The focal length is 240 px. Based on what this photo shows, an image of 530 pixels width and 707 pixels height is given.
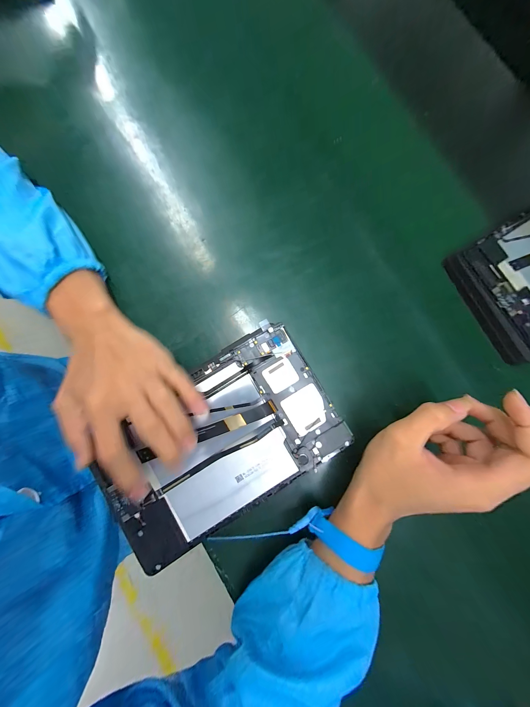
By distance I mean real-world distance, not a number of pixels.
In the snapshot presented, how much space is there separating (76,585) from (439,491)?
316mm

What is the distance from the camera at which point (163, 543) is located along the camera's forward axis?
233 mm

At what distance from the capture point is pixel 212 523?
23.8 cm

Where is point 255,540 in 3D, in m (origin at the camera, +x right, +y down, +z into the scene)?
(-0.010, 0.198, 0.250)

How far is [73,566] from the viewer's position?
0.21m

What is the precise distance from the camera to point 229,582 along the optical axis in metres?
0.25

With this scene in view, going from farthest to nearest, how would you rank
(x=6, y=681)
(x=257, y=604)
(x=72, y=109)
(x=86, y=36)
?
(x=72, y=109) → (x=86, y=36) → (x=257, y=604) → (x=6, y=681)

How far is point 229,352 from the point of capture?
0.26 m

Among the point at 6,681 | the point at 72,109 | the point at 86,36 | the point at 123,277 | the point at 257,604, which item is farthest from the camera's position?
the point at 72,109

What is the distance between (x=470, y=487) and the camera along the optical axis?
0.17 m

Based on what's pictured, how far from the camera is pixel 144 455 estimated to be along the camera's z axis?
0.24 metres

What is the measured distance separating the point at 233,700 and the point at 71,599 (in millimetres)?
161

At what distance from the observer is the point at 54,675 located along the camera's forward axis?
166 mm

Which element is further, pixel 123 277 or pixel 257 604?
pixel 123 277

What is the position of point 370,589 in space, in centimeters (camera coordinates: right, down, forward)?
(9.3, 20.7, 20.7)

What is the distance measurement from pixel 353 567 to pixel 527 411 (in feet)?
0.61

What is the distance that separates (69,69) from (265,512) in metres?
0.70

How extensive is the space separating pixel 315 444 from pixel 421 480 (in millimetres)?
92

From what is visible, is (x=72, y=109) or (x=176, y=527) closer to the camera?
(x=176, y=527)

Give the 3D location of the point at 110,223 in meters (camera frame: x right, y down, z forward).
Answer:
(-0.198, -0.167, 0.303)

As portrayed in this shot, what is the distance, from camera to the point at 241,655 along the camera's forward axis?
200mm

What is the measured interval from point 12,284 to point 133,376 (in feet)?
0.50

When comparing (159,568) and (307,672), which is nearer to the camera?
(307,672)
